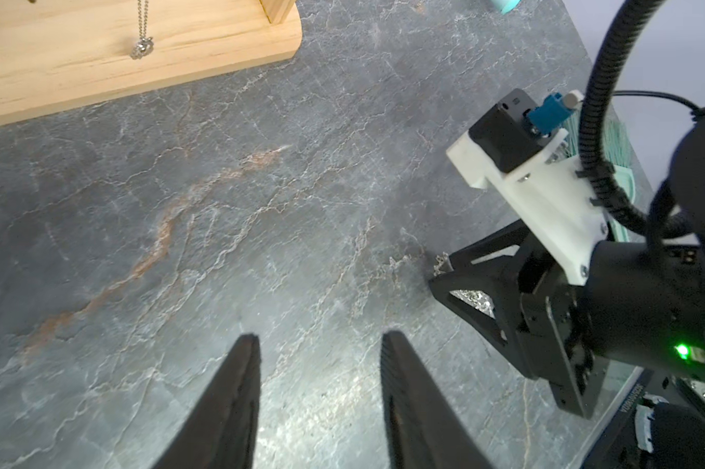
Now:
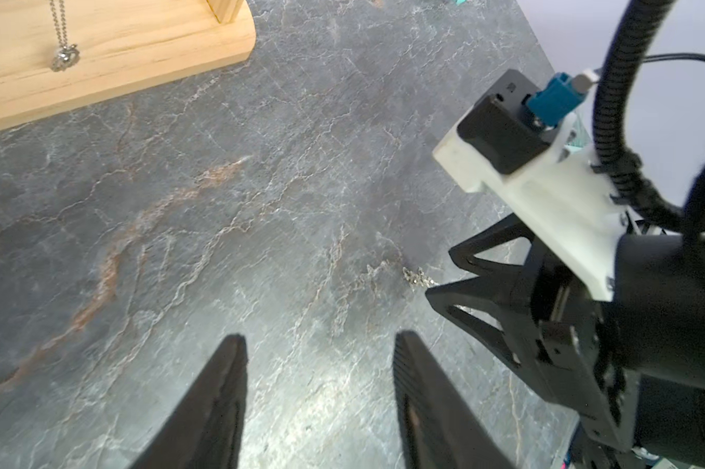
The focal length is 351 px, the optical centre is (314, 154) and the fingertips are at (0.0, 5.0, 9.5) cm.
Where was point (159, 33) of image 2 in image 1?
[218, 30]
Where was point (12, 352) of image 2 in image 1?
[86, 288]
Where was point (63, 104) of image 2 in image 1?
[136, 87]
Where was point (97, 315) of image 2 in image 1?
[153, 268]
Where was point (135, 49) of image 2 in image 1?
[198, 43]
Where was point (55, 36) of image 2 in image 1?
[136, 29]
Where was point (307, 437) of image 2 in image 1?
[322, 403]
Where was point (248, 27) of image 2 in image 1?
[295, 28]
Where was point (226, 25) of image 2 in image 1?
[276, 25]
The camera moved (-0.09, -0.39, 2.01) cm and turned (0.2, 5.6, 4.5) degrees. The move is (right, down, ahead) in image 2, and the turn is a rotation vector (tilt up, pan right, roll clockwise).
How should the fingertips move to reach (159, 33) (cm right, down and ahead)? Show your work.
Same point in image 1: (218, 30)
Lens distortion: small, but non-square pixels can throw off triangulation
Depth ≈ 21.6 cm
Right of the camera ≈ -9.6 cm
Down from the camera ≈ -7.0 cm
From the fingertips = (right, down, depth) − fingertips = (-9.6, -7.0, 21.6) − (0.0, 5.0, 9.5) = (-9.6, -12.0, 12.1) cm
Between the fingers? no
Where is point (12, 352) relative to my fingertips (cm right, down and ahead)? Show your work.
Same point in image 1: (86, 288)
Lens distortion: small
Corrected for the turn = (86, 288) rotated by (-0.2, -5.6, -4.5) degrees = (46, 319)
Shift in x = 46 − 12 = 34 px
Pixels from centre = 46 − 314 = -268 px
Depth = (focal length × move right − pixels from centre × move ahead) ÷ shift = (351 × (-0.09) − (-268) × 2.01) ÷ 34 = (-31.59 − (-538.68)) ÷ 34 = 507.09 ÷ 34 = 14.9 cm
Right of the camera ≈ -12.9 cm
Down from the camera ≈ 7.9 cm
From the fingertips = (right, down, depth) − fingertips = (-12.9, 7.9, 14.9) − (0.0, 5.0, 9.5) = (-12.9, 2.9, 5.4) cm
Between the fingers? no
